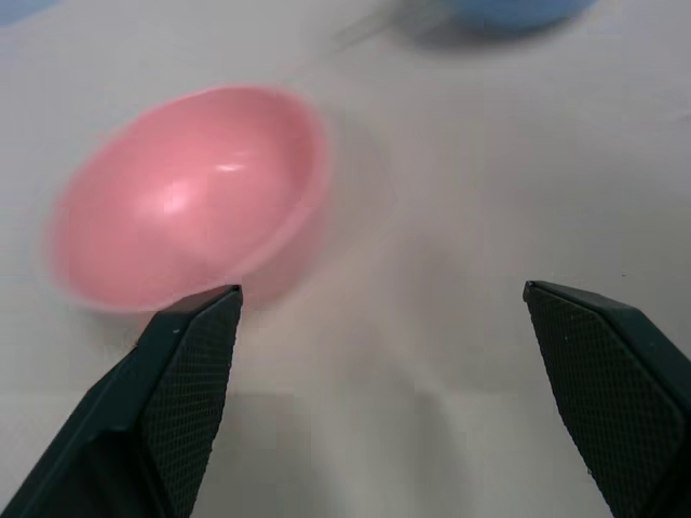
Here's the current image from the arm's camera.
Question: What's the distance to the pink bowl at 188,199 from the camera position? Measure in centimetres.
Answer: 25.8 cm.

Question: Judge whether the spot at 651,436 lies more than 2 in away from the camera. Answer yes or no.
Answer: Yes.

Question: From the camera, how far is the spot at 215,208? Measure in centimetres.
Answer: 25.3 cm.

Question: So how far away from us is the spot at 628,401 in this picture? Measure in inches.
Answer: 2.6 in.

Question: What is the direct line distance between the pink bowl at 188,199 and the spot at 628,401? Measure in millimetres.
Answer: 245 mm.

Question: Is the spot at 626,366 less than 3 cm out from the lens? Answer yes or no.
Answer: No.

